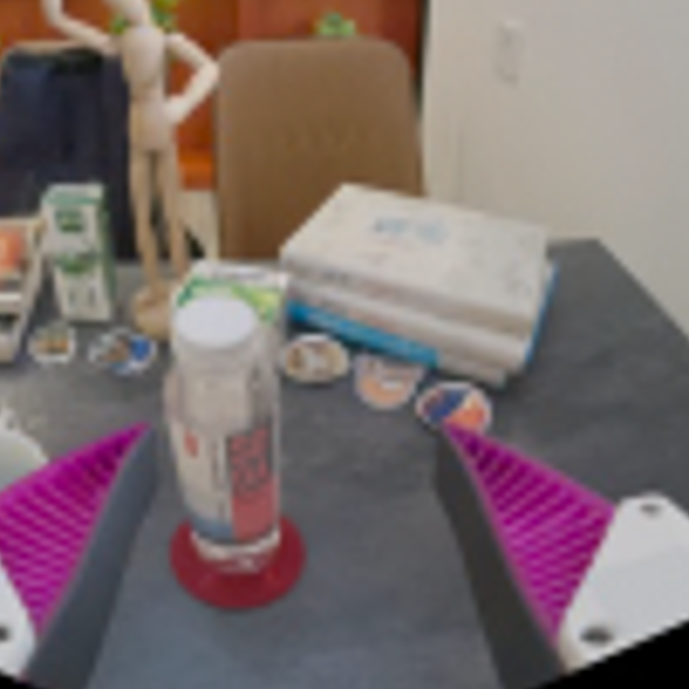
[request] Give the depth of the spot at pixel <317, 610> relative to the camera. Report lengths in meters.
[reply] approximately 0.346 meters
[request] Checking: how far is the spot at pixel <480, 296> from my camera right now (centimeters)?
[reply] approximately 48.2 centimeters
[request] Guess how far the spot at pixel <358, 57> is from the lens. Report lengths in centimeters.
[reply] approximately 102.2 centimeters
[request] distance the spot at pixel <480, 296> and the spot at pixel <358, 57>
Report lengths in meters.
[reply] approximately 0.736 meters
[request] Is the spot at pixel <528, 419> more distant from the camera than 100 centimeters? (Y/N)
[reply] N
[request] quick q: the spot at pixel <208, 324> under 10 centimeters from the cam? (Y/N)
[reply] N
